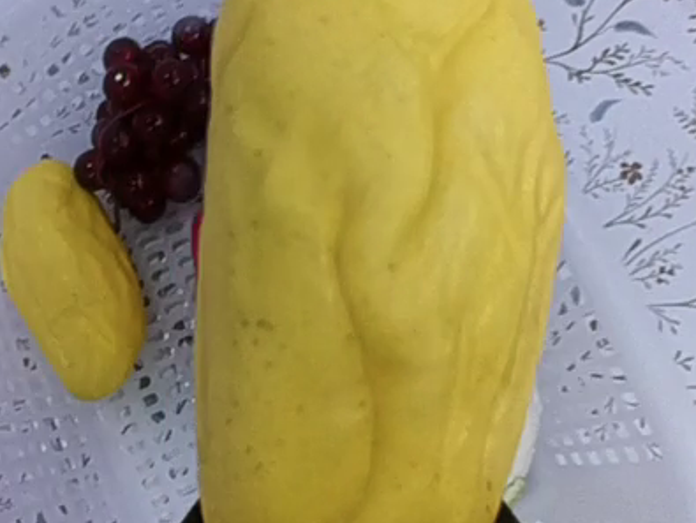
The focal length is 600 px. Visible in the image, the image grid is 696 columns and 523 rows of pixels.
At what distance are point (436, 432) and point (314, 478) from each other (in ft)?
0.046

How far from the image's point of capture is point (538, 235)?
0.214 feet

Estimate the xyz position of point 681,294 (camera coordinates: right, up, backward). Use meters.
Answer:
(0.173, -0.020, -0.281)

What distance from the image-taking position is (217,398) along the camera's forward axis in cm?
6.5

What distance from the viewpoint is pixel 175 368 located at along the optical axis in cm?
29.1

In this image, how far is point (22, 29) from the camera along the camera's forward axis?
24.0 cm

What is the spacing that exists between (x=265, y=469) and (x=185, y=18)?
0.259m

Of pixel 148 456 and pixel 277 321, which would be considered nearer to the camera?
pixel 277 321

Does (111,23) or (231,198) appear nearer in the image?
(231,198)

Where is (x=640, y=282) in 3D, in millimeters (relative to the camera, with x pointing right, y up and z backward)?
(150, -13, -285)

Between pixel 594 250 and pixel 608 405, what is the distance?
79mm

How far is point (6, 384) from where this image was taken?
0.797 feet

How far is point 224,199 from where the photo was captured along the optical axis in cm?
6.1

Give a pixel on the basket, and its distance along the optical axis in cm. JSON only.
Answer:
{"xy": [635, 504], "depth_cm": 19.1}

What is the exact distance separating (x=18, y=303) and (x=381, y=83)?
0.258m

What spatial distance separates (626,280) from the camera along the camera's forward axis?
286mm

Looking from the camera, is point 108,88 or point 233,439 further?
point 108,88

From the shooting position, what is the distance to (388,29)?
56mm
